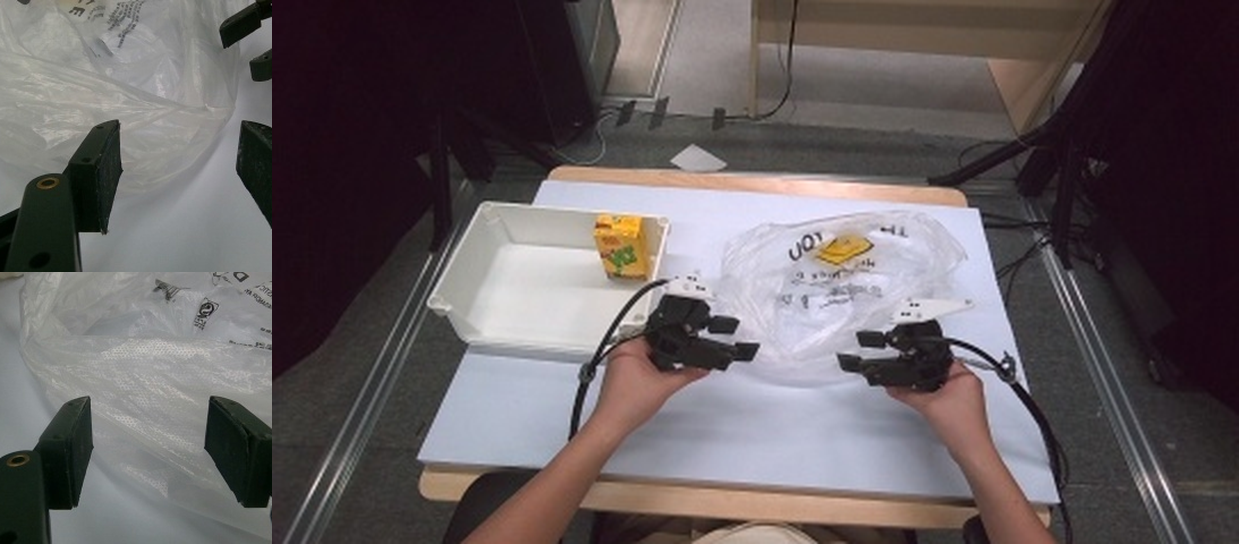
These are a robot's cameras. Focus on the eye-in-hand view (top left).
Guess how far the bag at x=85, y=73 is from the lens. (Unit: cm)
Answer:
around 13.2 cm
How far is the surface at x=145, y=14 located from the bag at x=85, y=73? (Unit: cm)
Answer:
around 17.5 cm
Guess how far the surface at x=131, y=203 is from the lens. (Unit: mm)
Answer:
around 173 mm
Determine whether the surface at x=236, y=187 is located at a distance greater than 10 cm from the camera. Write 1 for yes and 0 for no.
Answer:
1
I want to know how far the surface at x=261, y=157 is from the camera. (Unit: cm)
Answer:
around 8.2 cm
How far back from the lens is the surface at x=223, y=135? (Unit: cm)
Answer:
around 22.1 cm
